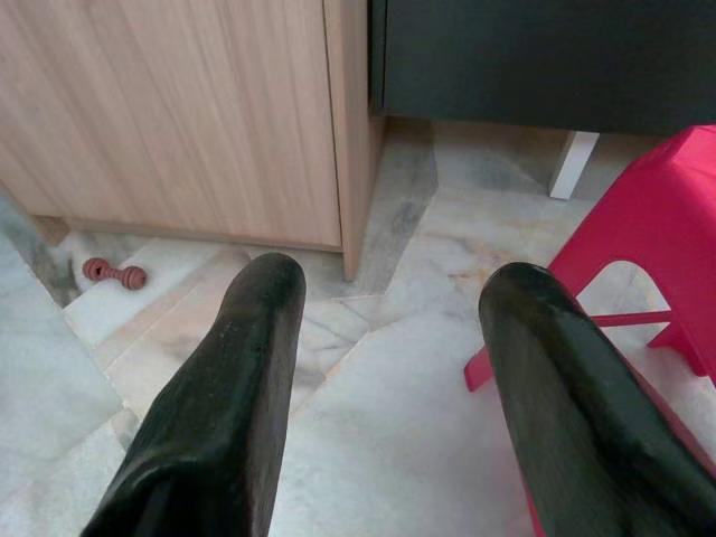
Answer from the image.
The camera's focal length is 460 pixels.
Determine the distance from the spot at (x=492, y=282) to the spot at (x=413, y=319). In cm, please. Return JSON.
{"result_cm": 62.8}
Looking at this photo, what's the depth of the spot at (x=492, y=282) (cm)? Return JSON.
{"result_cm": 10.2}
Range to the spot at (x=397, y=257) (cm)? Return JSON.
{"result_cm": 79.8}
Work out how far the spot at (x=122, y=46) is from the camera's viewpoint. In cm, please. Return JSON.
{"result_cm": 47.6}
